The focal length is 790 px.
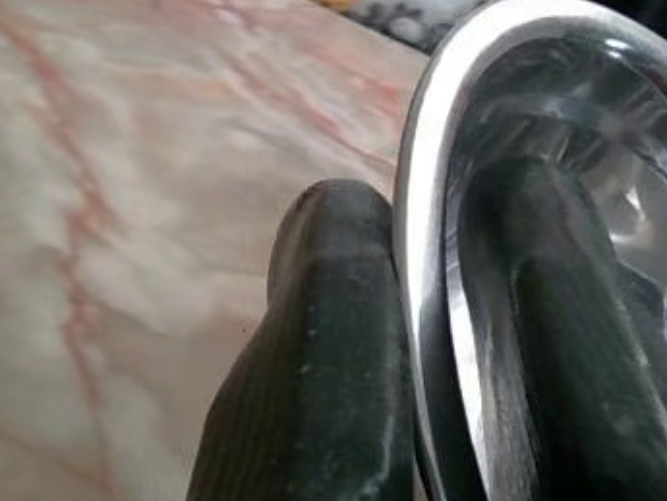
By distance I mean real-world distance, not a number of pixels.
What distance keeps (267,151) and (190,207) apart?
95 millimetres

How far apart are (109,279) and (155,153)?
0.345 ft

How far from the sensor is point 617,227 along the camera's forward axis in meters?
0.169

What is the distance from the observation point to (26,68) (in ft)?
1.276

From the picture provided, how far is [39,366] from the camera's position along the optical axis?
24.7cm

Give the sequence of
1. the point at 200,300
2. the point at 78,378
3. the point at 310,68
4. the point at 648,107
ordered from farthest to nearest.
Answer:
the point at 310,68, the point at 200,300, the point at 78,378, the point at 648,107

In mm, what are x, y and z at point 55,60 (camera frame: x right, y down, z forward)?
(-146, -100, 408)

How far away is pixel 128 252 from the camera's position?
0.310 m

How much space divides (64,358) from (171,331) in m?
0.042

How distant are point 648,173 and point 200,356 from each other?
17.1 centimetres

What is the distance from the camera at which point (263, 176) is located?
0.413m

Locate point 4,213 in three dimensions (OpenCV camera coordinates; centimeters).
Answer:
(-12.2, -1.4, 29.5)

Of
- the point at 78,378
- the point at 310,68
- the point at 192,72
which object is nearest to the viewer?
the point at 78,378

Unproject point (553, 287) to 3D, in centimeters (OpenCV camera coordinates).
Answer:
(2.0, 0.3, 7.0)

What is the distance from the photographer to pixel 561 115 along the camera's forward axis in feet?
0.491

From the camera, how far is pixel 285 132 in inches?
18.59

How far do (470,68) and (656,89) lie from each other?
0.069 m

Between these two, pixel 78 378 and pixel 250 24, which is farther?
pixel 250 24

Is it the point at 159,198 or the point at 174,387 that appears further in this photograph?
the point at 159,198

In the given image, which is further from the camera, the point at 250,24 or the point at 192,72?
the point at 250,24

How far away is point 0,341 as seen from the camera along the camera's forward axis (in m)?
0.247

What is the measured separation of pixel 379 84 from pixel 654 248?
0.491 metres

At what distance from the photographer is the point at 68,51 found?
0.423 m
